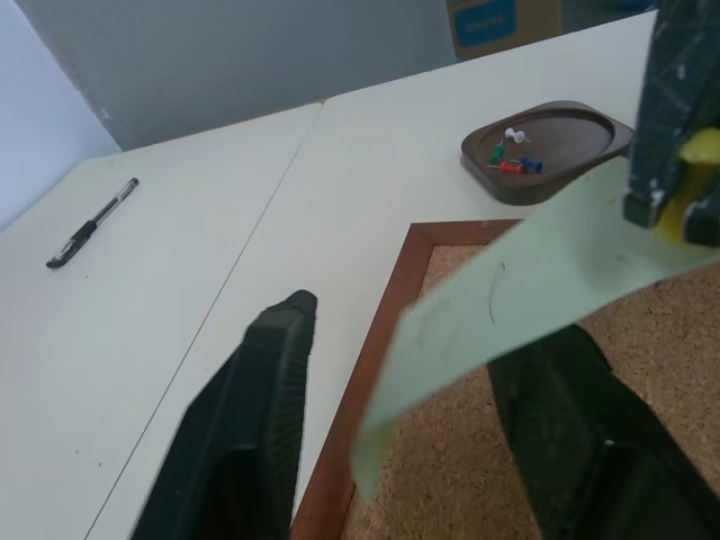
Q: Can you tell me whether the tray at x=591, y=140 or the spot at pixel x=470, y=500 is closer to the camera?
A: The spot at pixel x=470, y=500
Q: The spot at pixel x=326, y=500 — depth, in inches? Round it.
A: 6in
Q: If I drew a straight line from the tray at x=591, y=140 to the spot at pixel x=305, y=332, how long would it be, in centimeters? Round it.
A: 25cm
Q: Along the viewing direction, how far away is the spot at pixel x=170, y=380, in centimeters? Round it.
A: 24cm
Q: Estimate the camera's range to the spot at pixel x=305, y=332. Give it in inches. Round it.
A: 3in
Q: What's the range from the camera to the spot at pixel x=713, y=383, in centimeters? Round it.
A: 14cm
